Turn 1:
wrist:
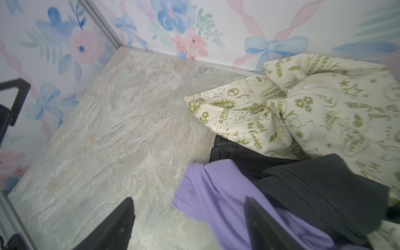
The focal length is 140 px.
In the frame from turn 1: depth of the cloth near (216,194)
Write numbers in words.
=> two hundred sixty-two millimetres
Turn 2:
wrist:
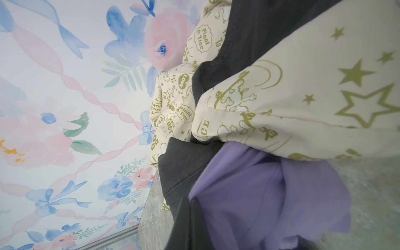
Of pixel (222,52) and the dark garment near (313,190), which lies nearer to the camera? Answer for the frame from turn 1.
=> the dark garment near (313,190)
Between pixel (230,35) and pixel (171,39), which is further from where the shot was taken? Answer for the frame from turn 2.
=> pixel (171,39)
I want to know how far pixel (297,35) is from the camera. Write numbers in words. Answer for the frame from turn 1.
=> three hundred seventeen millimetres
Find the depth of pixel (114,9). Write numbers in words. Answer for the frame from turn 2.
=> two hundred ninety-six millimetres
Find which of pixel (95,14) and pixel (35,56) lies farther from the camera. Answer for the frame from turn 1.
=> pixel (95,14)
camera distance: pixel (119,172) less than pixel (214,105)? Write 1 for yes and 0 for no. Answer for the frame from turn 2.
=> 0
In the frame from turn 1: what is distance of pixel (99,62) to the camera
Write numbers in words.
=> six hundred seventy-eight millimetres
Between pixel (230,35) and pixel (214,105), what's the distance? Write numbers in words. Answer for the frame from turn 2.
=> one hundred forty-seven millimetres
